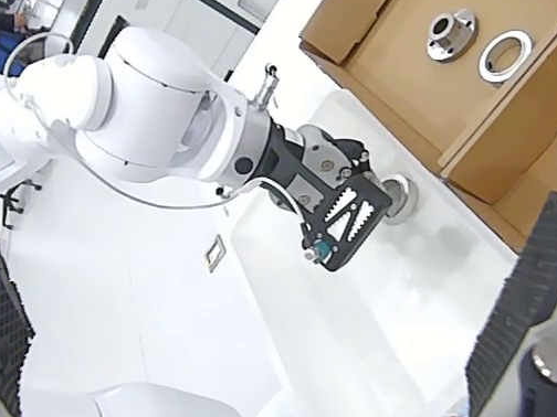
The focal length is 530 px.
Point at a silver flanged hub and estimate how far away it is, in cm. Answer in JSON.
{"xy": [449, 36], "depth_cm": 51.7}
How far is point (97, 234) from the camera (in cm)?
354.3
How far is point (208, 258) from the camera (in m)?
2.237
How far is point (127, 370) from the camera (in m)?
2.559
